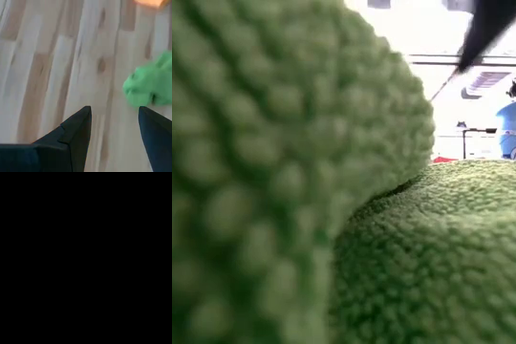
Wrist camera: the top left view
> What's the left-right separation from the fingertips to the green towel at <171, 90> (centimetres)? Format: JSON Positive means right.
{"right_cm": 13.0}
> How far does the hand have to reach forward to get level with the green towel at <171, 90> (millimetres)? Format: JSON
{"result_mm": 200}
